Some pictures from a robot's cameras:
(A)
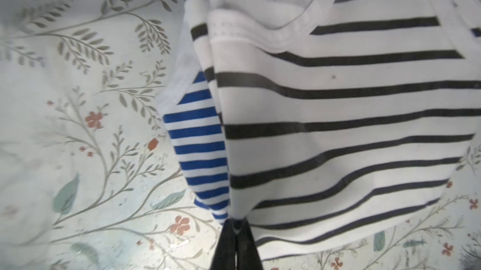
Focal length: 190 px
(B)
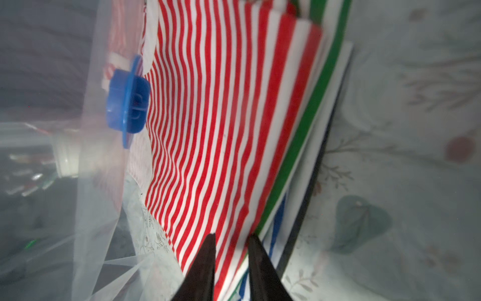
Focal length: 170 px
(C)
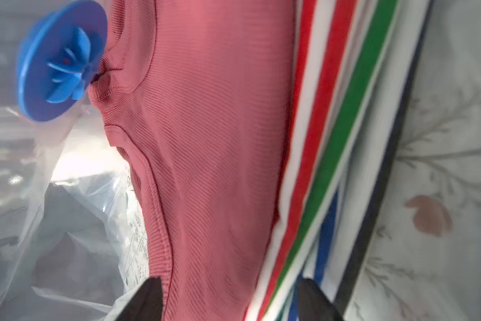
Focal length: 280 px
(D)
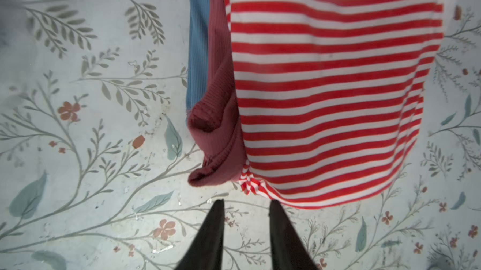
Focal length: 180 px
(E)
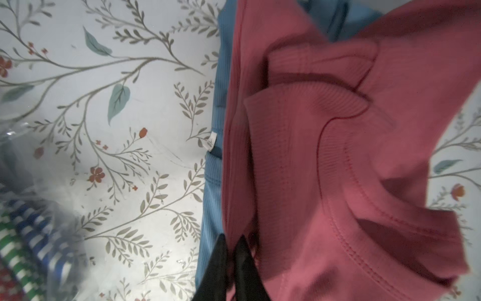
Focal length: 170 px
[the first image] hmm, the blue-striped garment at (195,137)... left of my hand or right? That's left.
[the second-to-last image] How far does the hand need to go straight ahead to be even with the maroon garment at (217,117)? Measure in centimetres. Around 3 centimetres to go.
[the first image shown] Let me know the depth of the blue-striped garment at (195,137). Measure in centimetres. Its depth is about 11 centimetres.
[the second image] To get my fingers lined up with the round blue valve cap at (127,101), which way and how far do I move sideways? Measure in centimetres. For the round blue valve cap at (127,101): 6 centimetres to the left.
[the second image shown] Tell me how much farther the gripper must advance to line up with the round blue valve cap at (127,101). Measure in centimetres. 3 centimetres in the pointing direction.
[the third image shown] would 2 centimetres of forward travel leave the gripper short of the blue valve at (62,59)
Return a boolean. True
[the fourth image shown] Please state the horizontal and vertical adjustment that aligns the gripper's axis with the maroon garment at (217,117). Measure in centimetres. Go 2 centimetres to the left and 4 centimetres up.
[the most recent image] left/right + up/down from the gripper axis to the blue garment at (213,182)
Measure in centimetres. It needs 2 centimetres to the left and 0 centimetres up.
